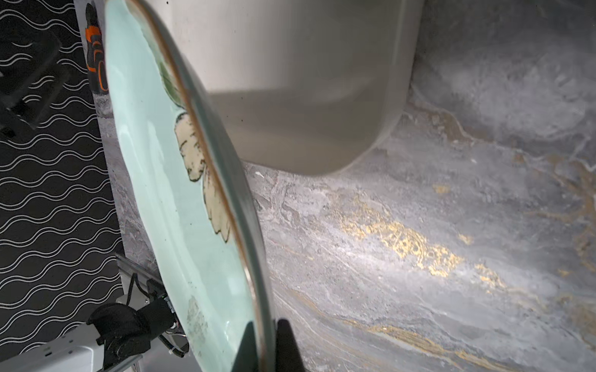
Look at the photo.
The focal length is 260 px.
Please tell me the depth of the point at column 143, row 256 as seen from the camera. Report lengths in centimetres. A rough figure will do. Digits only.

57

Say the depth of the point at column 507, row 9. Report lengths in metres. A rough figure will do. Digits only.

0.18

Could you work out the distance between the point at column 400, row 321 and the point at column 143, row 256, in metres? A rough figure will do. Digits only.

0.57

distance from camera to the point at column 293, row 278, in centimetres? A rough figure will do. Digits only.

32

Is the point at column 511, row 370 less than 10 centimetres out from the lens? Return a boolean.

False

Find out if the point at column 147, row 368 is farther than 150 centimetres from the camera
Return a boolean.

False

